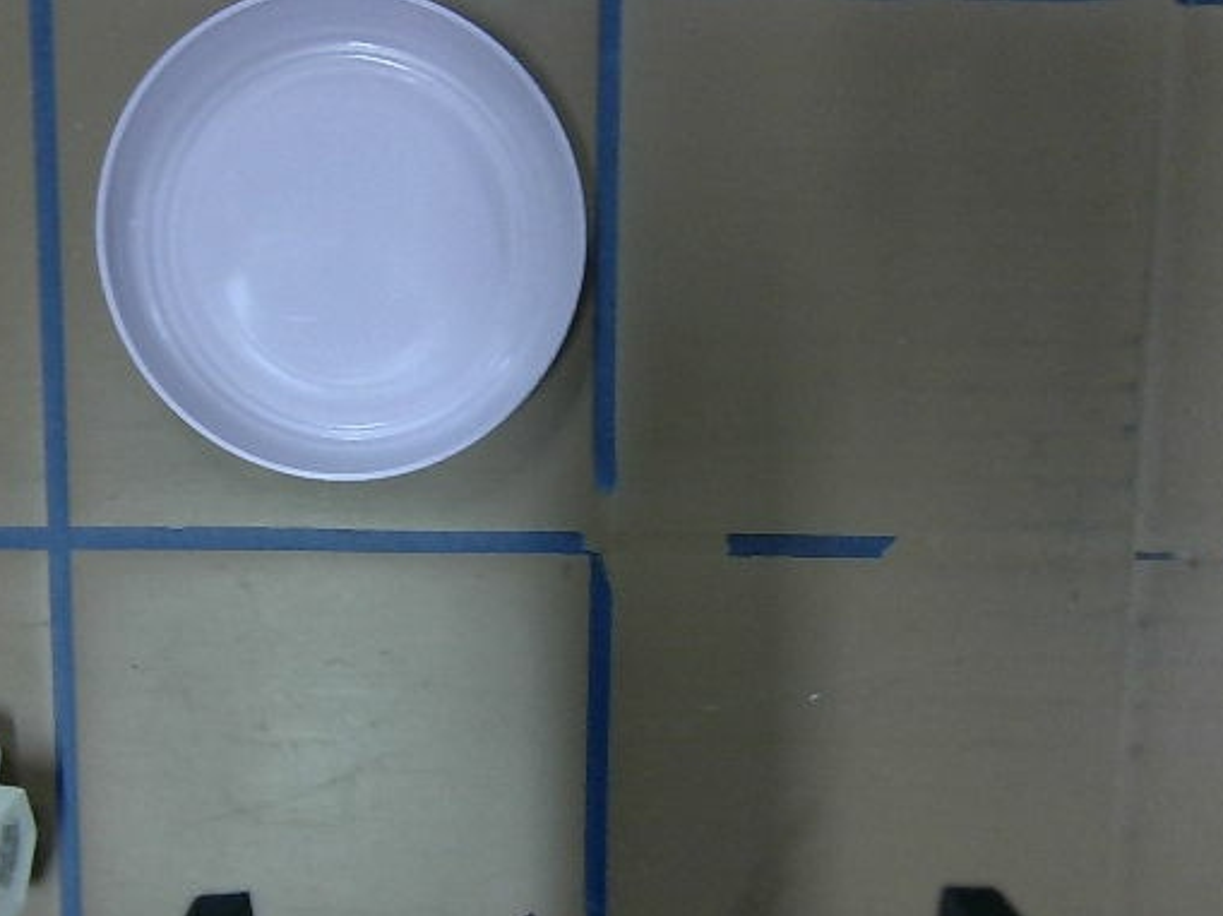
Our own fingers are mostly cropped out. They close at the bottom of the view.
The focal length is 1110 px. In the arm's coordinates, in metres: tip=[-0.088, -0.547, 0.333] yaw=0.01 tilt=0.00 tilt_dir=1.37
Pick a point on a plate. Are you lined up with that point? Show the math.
Plate: at (342, 195)
Where the gripper would land: (543, 554)
Gap right in the picture ~ -0.085 m
Gap up in the picture ~ 0.156 m
Picture right, in the arm's axes = (cos(yaw), sin(yaw)) = (cos(0.01), sin(0.01)) = (1.000, 0.010)
Picture up, in the arm's axes = (-sin(yaw), cos(yaw)) = (-0.010, 1.000)
Move = gap right * picture right + gap up * picture up = -0.085 * (1.000, 0.010) + 0.156 * (-0.010, 1.000) = (-0.087, 0.155) m
New position = tip + move = (-0.088, -0.547) + (-0.087, 0.155) = (-0.175, -0.392) m
Length of the move = sqrt((-0.087)**2 + 0.155**2) = 0.178 m
Lined up (within 0.02 m)? 0.178 >= 0.02, so no
